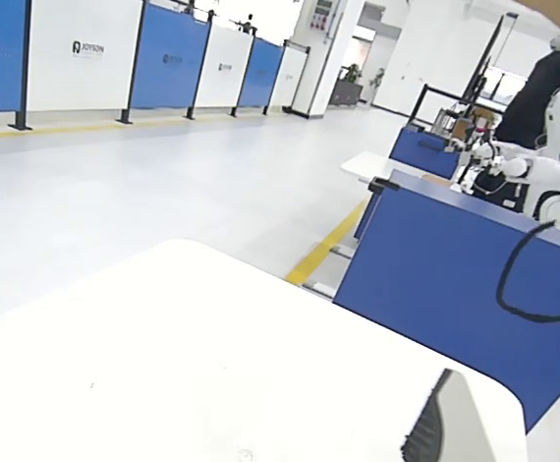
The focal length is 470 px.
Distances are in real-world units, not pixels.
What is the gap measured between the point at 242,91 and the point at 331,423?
233.27 inches

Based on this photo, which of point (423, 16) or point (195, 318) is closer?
point (195, 318)

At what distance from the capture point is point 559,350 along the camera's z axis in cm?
119.7

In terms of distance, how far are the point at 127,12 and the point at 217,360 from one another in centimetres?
421.1

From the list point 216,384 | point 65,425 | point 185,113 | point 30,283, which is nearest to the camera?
point 65,425

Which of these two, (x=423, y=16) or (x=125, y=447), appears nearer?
(x=125, y=447)

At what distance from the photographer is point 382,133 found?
21.514 ft

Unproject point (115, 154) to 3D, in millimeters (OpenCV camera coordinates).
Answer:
(-1198, -570, 3528)

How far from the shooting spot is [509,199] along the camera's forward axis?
2.456 metres

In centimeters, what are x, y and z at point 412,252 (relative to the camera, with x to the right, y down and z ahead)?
(31.8, 5.5, 123.2)

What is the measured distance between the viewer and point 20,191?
2376mm

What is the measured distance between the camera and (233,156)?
4561mm

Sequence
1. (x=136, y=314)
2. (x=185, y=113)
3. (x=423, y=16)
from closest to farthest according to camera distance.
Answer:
(x=136, y=314) < (x=185, y=113) < (x=423, y=16)

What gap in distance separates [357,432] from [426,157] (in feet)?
9.070

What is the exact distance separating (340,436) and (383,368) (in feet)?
0.588

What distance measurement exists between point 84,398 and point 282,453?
198mm

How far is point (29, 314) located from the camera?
0.486 metres

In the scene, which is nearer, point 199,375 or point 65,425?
point 65,425

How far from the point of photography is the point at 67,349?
0.457 metres

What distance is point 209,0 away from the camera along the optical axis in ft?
22.182

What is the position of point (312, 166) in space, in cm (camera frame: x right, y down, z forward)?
(31.8, -63.0, 522.7)

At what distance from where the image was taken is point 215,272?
0.740m

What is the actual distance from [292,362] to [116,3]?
13.545 ft
